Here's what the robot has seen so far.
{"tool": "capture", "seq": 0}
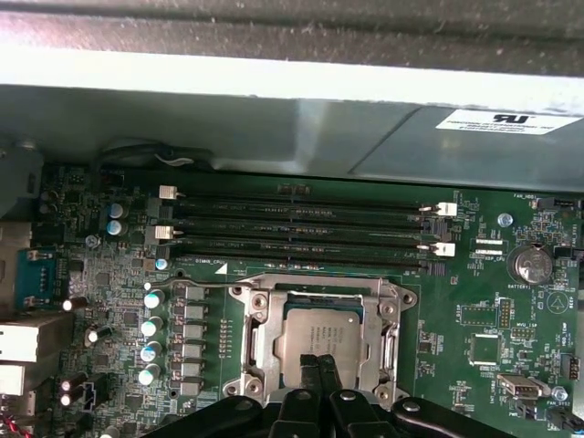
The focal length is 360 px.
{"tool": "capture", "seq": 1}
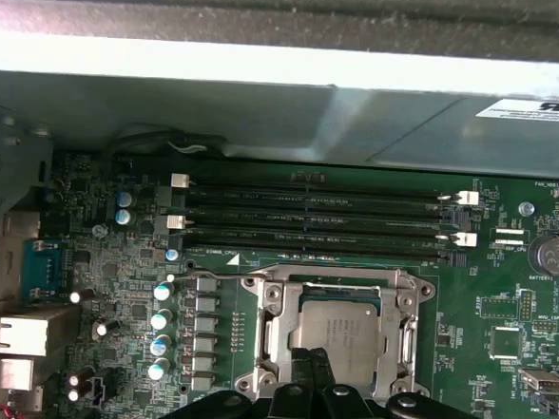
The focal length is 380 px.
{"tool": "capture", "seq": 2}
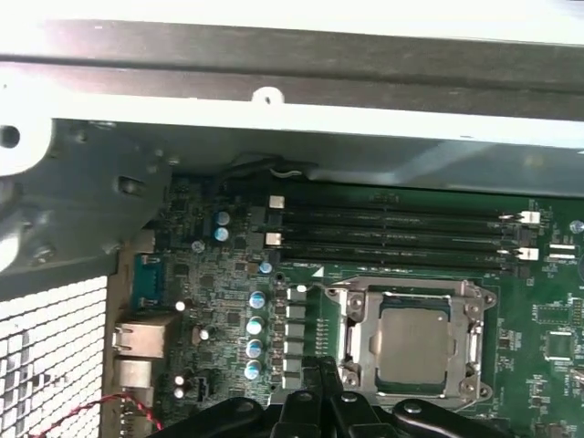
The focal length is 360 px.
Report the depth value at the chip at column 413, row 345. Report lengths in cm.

20.7

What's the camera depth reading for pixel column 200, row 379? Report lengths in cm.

20.2

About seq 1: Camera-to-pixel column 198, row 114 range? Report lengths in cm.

13.9

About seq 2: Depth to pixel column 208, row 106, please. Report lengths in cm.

6.7

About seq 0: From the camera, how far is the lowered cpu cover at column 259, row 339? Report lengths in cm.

19.1

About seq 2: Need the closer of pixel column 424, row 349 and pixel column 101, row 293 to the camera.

pixel column 101, row 293

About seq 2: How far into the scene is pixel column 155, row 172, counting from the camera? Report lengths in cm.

15.7

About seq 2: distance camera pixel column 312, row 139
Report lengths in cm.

14.7

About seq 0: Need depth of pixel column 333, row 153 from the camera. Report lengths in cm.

14.2

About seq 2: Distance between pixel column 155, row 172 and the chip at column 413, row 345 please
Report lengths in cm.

16.6

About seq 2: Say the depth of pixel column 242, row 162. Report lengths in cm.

18.0

